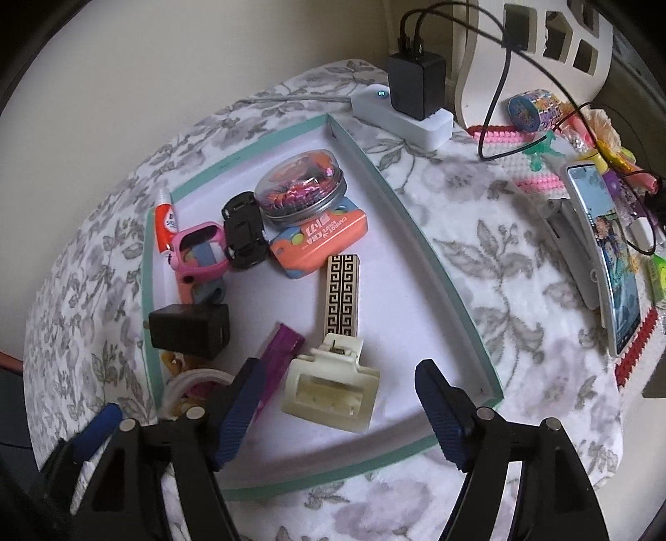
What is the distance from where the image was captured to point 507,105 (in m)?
0.209

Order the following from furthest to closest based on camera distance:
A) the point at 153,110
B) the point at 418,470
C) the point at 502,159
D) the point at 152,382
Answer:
the point at 153,110 > the point at 502,159 > the point at 152,382 > the point at 418,470

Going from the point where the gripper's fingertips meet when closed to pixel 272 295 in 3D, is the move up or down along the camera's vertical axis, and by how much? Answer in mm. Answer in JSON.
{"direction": "up", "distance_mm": 35}

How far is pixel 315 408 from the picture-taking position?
128mm

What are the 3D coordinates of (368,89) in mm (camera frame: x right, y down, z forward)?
(35, -234, 224)

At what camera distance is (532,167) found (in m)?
0.205

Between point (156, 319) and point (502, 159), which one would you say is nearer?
point (156, 319)

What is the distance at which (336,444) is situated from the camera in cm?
14.5

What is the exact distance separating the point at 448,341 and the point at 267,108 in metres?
0.373

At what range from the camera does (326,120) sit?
0.727ft

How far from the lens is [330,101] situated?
26.9 centimetres

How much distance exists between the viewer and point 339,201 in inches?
7.04

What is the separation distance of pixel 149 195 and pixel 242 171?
18.0cm

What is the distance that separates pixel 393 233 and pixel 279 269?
0.090 metres

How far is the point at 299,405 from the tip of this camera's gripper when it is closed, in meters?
0.033

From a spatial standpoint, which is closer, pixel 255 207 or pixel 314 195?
pixel 314 195

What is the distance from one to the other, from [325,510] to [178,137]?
1.774 ft

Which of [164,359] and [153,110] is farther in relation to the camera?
[153,110]

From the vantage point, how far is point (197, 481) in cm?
4.4

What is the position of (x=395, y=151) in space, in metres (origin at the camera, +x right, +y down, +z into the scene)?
(0.056, -0.138, 0.218)

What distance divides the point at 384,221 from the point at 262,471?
209 millimetres

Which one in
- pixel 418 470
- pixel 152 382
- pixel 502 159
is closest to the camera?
pixel 418 470

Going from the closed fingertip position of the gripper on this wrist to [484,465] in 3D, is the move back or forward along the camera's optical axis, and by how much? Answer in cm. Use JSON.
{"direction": "back", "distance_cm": 8.1}

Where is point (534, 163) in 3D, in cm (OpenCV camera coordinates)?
(23.1, -15.2, 20.5)

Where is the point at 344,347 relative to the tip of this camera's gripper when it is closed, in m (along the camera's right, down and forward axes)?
(0.003, -0.005, 0.017)

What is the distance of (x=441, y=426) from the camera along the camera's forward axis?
0.255ft

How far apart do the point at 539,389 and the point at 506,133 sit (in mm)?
289
